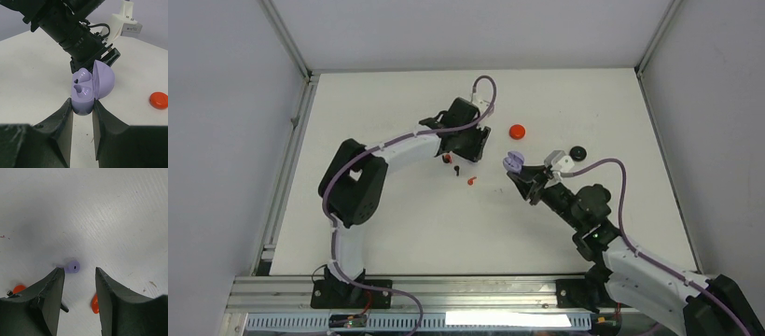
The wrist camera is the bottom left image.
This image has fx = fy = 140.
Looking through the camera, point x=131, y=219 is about 18.0 cm away.
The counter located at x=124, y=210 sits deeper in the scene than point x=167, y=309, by 14.4 cm.
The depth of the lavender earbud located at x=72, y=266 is 17.9 cm.
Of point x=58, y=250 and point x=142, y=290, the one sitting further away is point x=142, y=290.
